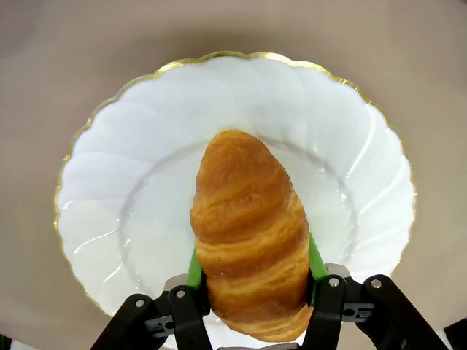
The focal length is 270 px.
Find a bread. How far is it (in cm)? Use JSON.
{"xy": [248, 240], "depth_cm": 10.7}
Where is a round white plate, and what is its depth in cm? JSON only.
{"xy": [116, 190], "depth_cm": 12.9}
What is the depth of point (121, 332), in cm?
8.1
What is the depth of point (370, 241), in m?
0.153
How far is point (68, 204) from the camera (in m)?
0.128
